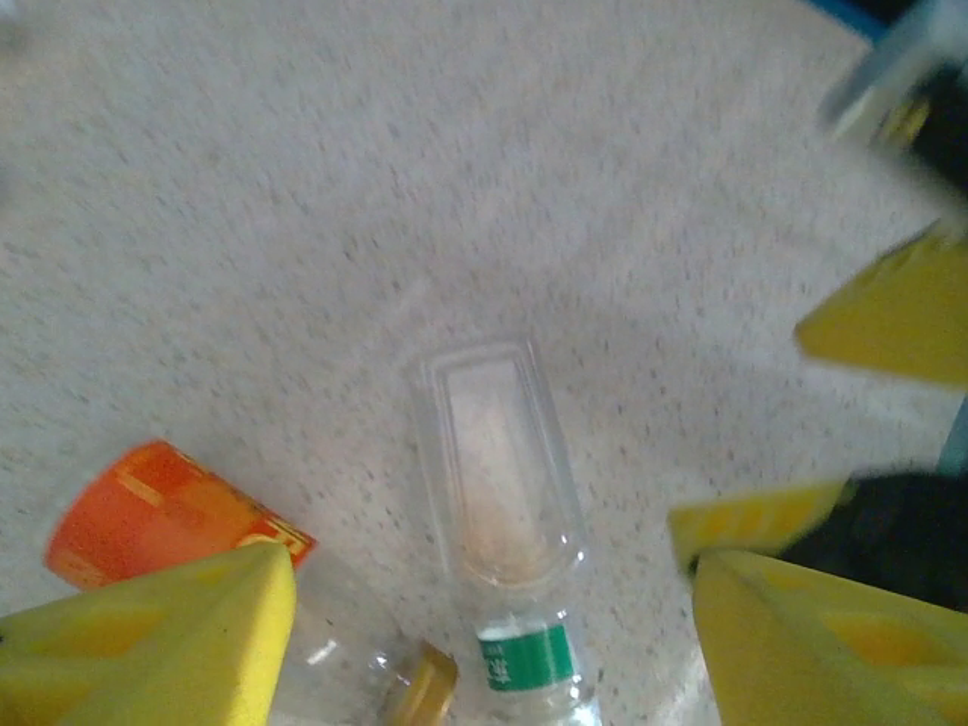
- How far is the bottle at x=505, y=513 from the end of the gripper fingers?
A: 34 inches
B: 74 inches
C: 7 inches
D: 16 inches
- C
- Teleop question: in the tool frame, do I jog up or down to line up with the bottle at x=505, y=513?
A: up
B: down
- B
